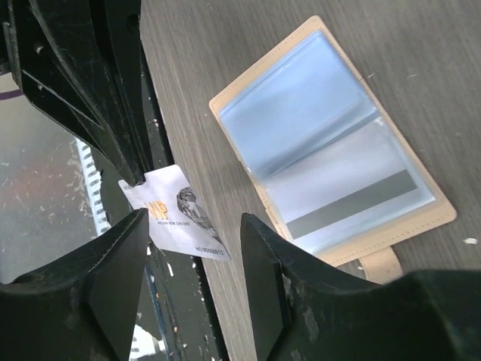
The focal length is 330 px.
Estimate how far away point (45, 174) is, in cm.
43.8
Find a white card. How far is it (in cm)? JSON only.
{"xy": [183, 233], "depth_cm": 18.5}
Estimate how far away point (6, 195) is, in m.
0.505
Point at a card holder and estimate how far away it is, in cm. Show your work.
Location: (351, 194)
Edges: (256, 63), (385, 247)
Apparent size = √((385 - 256)² + (247 - 63)²) = 225 px
Physical size ≈ 16.0 cm
Depth = focal length · physical size / apparent size = 330 · 16.0 / 225 = 23.5 cm
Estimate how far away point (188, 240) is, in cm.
18.4
